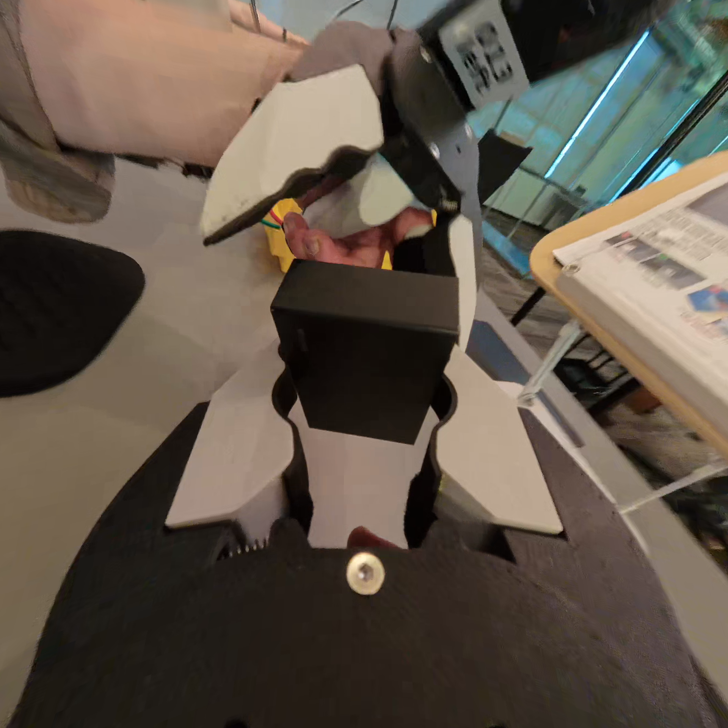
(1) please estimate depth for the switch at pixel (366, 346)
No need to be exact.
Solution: 4 inches
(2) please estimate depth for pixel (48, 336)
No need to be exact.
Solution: 9 inches
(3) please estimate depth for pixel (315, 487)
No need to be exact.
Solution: 9 inches
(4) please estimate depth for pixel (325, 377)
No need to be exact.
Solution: 4 inches
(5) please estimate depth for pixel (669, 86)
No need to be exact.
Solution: 178 inches
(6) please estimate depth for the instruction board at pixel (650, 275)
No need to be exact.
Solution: 10 inches
